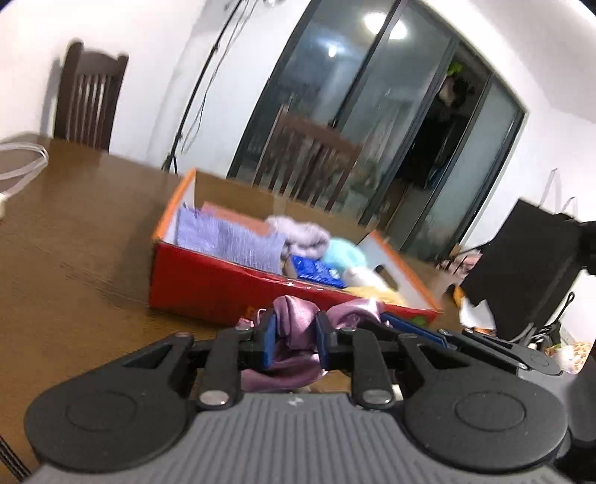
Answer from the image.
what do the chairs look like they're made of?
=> dark wood
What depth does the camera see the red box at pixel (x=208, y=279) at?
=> That's 21 cm.
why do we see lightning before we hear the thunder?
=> light travels much faster than sound, so the flash reaches us first.
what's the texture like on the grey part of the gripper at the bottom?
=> it has a row of fine vertical ridges.
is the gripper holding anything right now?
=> yes, it looks like it has a shiny purple-pink cloth between its fingers.
